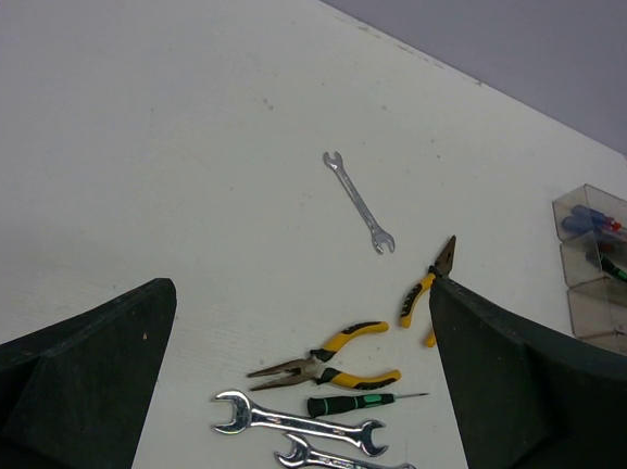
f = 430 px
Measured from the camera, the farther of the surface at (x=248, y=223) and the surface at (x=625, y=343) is the surface at (x=625, y=343).
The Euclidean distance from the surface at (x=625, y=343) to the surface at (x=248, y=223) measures 60.0cm.
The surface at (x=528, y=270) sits 61.0cm from the camera.
